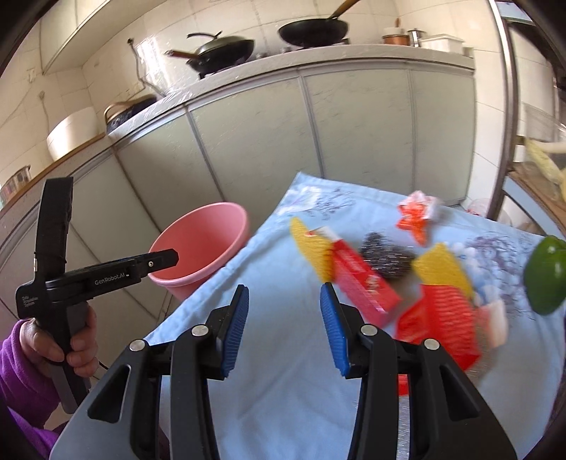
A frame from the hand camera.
Order the steel scourer at [386, 253] and the orange wrapper at [414, 216] by distance to the camera: which is closest?
the steel scourer
Does the camera see the surface at [317, 286] at a greater distance than the surface at [131, 180]? Answer yes or no.
no
Compute the norm of the vector from the red box at [361, 280] to the surface at [176, 125]. No need to be exact.
763 mm
Which is at a greater distance from the camera, the red box at [361, 280] or the surface at [176, 125]?
the surface at [176, 125]
I'd like the distance from the camera to the surface at [268, 200]. No need to be exact.
854 mm
How far is the surface at [463, 255] from me, looking through this camera? No need to be exact.
216 mm
Is the gap between the camera and the surface at [288, 97] smaller than 370 mm? Answer yes or no.
no
